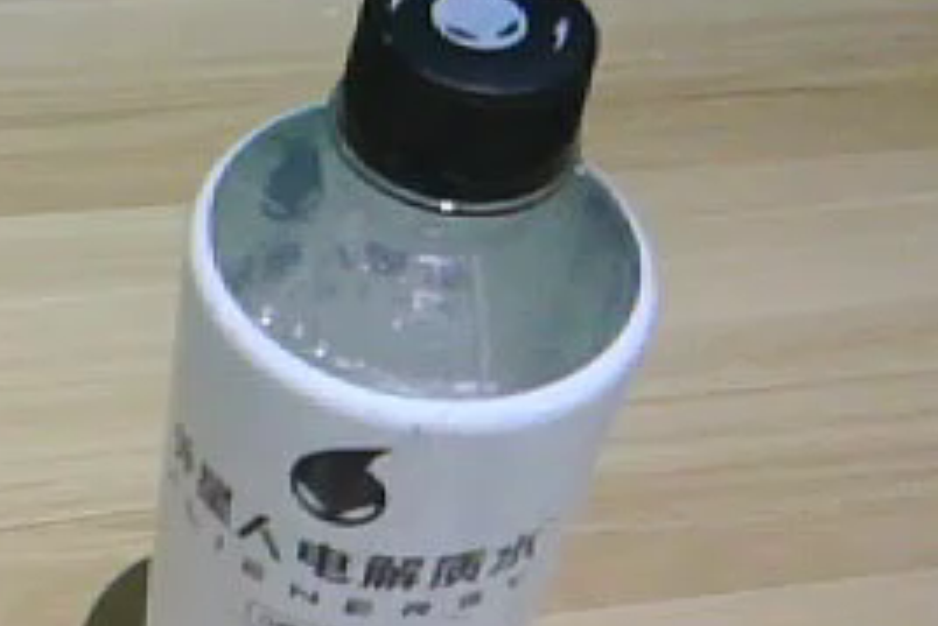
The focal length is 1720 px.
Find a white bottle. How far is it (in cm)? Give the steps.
Pixel: (372, 575)
Edges: (176, 349), (571, 513)
Span in the image = sqrt((571 - 176)^2 + (513 - 349)^2) = 428 px
Real span ≈ 6.0 cm
Depth = focal length * real span / span in the image = 1720 * 6.0 / 428 = 24.1 cm
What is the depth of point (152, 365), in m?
0.421
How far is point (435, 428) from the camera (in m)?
0.218
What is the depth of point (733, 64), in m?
0.519
